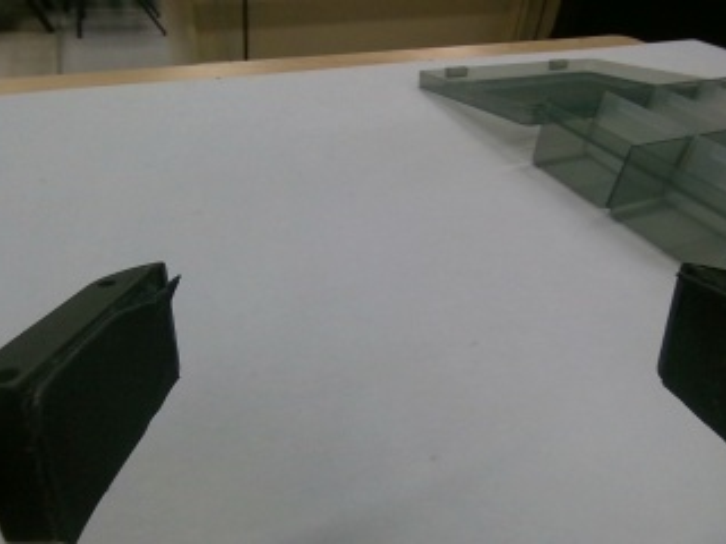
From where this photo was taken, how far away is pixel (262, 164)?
It's 29.2 centimeters away.

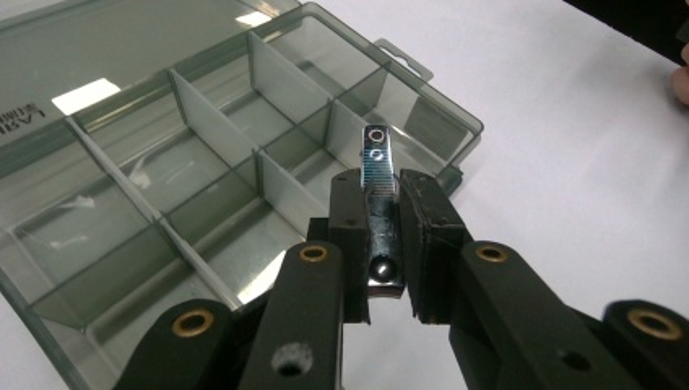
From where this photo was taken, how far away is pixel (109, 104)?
It's 15.9 centimeters away.

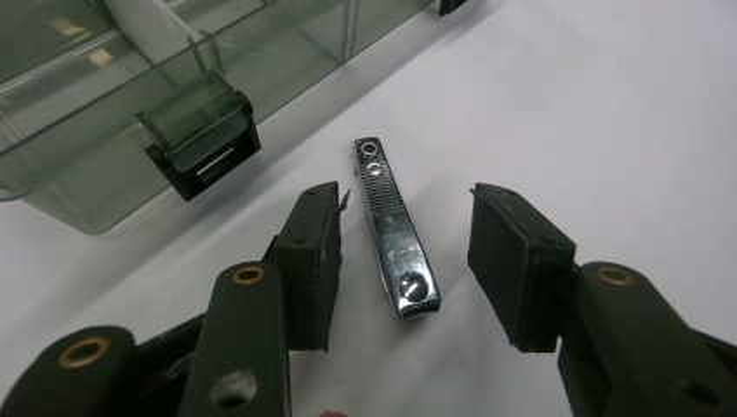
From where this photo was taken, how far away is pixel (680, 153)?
It's 14.0 centimeters away.

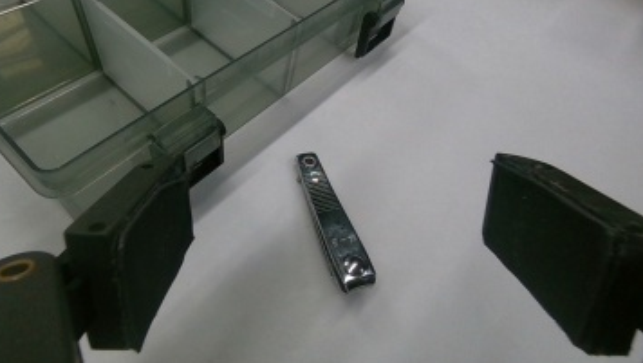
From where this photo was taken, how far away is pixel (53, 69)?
It's 14.3 centimeters away.

